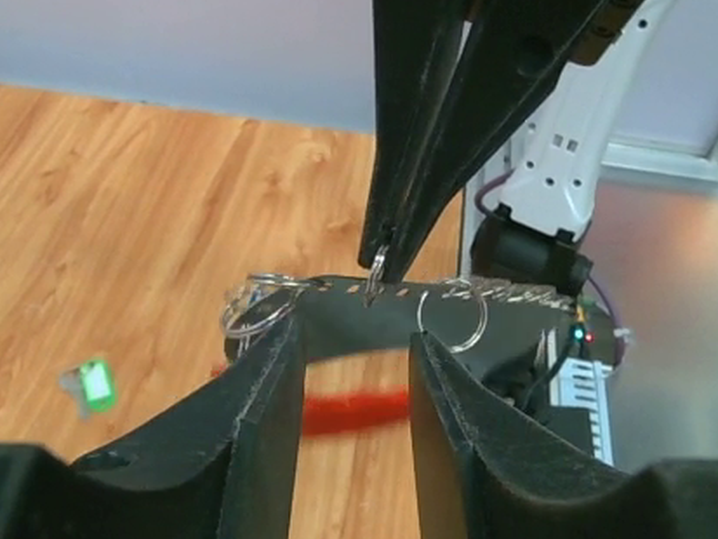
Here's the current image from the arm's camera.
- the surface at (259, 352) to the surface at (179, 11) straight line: 75 cm.
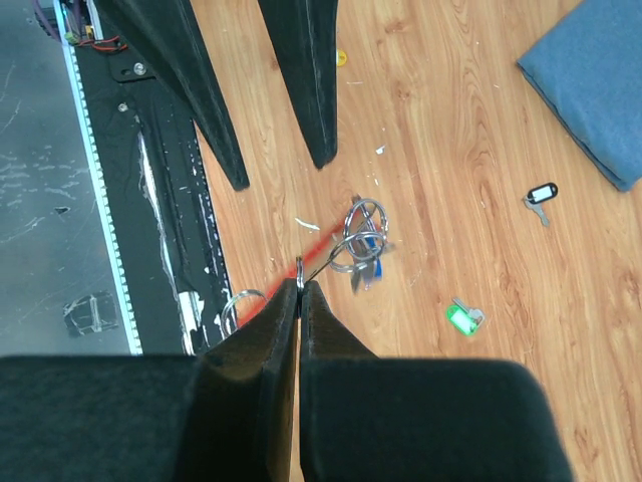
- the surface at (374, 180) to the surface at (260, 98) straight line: 18 cm.
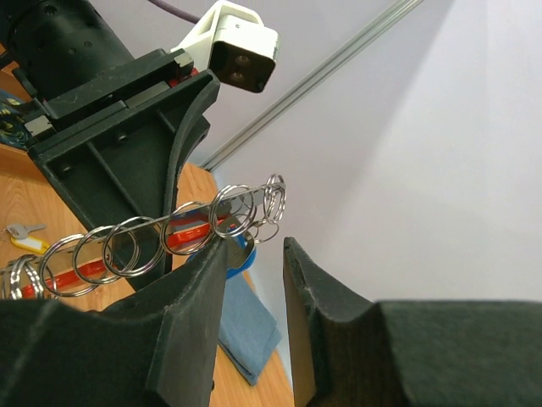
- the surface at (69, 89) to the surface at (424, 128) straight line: 75 cm.
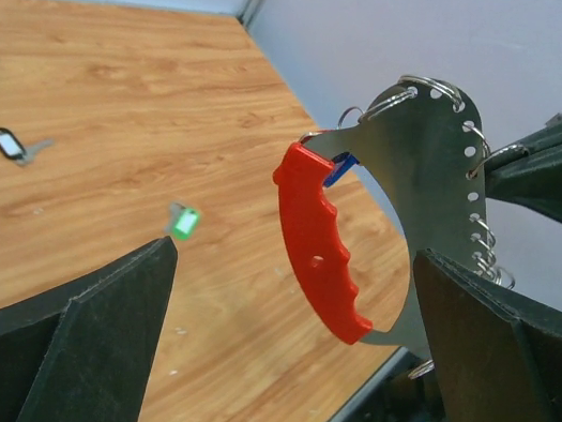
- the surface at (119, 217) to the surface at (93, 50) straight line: 29 cm.
